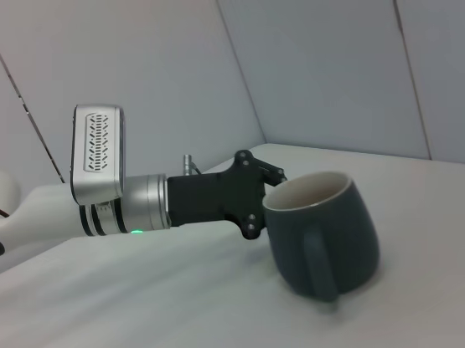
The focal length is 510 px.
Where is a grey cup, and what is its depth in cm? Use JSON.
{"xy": [322, 234], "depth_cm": 41.4}
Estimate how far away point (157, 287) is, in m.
0.576
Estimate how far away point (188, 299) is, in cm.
52.4
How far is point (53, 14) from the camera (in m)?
0.780
